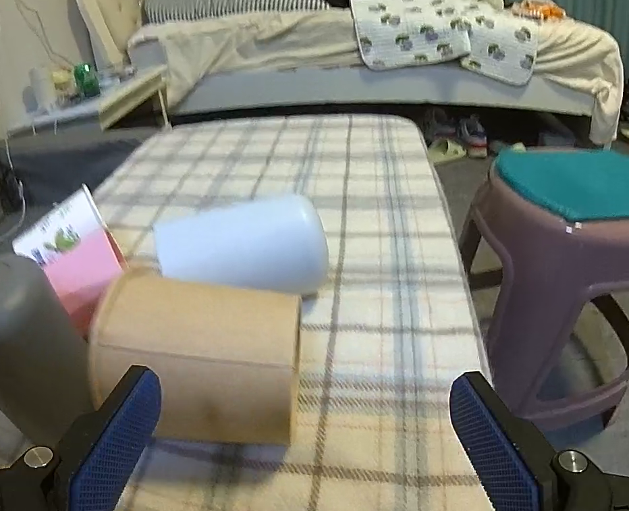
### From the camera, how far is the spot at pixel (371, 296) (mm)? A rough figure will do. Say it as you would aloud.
two hundred eighty-five millimetres

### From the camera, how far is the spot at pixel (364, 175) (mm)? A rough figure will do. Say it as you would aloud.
four hundred twenty-nine millimetres

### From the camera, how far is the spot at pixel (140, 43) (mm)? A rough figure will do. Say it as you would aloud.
one thousand three hundred eighty millimetres

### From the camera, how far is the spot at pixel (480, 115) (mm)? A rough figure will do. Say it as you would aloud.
one thousand six hundred fifty-five millimetres

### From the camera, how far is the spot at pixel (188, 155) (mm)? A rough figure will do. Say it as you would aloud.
five hundred ten millimetres

